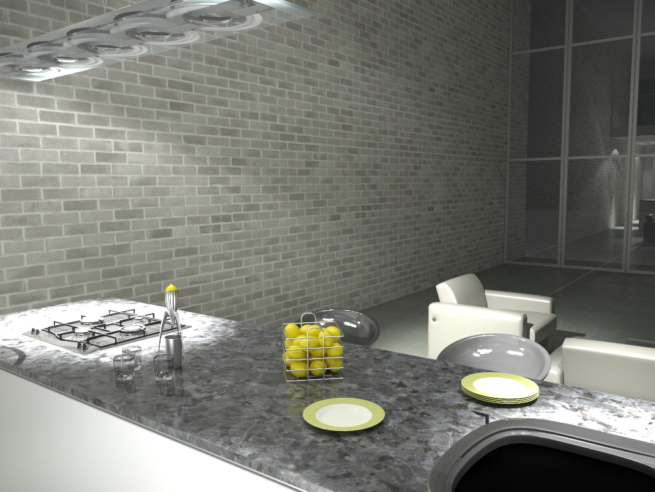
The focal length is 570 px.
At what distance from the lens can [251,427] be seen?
4.77 ft

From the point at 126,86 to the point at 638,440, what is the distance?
4.13 meters

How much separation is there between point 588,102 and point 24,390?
10.3m

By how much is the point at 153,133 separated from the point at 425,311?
13.3 feet

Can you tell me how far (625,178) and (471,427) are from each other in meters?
9.70

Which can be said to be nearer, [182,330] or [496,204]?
[182,330]

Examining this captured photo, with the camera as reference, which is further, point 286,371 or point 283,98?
point 283,98

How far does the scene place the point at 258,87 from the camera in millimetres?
5489

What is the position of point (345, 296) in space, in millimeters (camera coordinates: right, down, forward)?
(221, 617, 6879)

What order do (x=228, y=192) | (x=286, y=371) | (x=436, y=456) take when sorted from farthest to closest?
(x=228, y=192) → (x=286, y=371) → (x=436, y=456)

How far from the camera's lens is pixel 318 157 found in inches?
248

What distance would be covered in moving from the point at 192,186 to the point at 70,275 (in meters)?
1.30

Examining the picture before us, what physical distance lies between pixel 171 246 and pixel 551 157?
26.3 feet

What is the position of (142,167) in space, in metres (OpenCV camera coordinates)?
(-1.47, -0.62, 4.51)

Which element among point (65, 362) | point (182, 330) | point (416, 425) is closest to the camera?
point (416, 425)

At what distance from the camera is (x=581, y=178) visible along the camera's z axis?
400 inches

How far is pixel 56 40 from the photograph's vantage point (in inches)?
68.1

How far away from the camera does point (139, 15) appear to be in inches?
58.2

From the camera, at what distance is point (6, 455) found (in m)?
2.09

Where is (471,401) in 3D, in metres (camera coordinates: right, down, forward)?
(0.41, 0.44, 1.61)

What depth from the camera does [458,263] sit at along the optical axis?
9.46 meters

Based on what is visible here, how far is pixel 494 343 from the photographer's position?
98.6 inches

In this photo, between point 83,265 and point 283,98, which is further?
point 283,98
